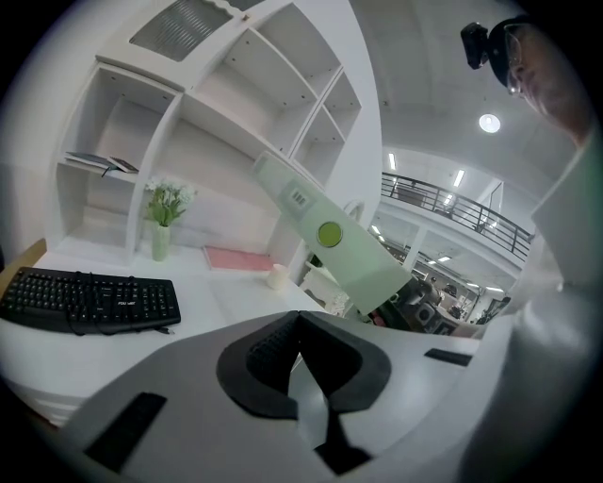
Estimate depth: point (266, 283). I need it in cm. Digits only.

60.9

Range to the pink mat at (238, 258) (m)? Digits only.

0.691

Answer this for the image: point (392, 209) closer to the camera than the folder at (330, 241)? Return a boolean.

false

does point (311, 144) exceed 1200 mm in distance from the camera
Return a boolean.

false

